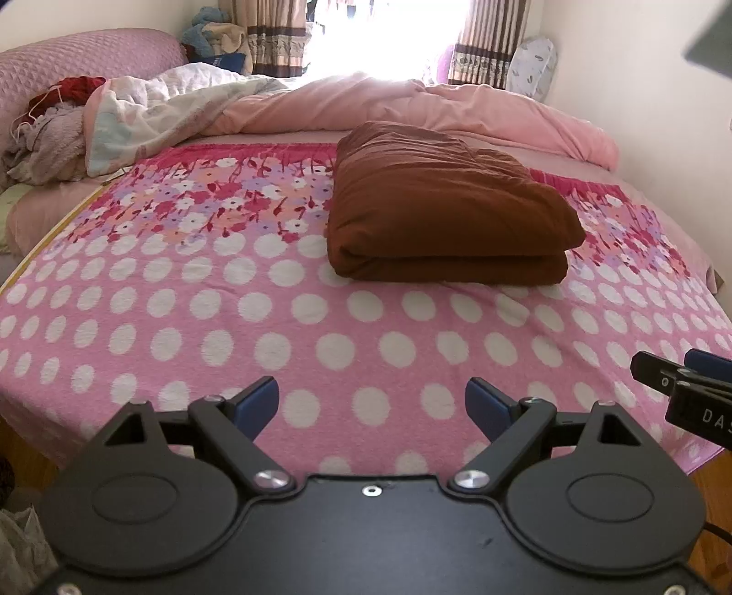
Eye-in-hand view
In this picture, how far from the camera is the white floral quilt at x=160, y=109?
65.4 centimetres
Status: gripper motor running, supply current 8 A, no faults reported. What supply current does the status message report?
The reported supply current is 8 A.
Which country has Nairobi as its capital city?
Nairobi is the capital city of Kenya.
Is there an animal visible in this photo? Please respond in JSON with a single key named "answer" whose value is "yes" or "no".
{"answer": "no"}
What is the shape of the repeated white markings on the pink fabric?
Round, like dots
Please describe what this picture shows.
The picture shows a folded brown cloth item resting on a pink patterned bedspread, with rumpled bedding and a bright window behind it and a black two-fingered gripper in the foreground.
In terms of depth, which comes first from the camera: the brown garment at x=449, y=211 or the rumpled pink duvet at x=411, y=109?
the brown garment
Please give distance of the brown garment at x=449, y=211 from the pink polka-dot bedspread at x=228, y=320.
23.8 centimetres
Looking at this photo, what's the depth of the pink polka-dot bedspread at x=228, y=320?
29.8 centimetres
